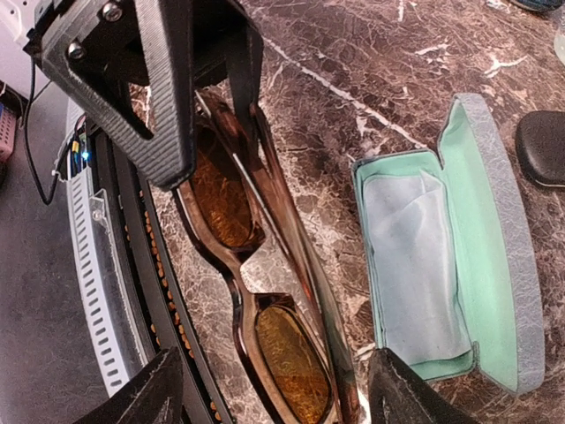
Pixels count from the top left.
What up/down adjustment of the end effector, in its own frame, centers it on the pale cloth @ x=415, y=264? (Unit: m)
down 0.026
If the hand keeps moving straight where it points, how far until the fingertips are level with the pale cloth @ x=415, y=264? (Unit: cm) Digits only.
9.4
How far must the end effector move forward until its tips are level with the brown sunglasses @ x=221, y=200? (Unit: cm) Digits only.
3.1
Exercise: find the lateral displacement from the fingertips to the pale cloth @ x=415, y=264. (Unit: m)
right 0.095
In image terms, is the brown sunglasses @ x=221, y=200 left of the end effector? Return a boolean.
true
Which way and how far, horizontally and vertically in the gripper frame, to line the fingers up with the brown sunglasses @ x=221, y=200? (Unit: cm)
left 1.8 and up 4.7
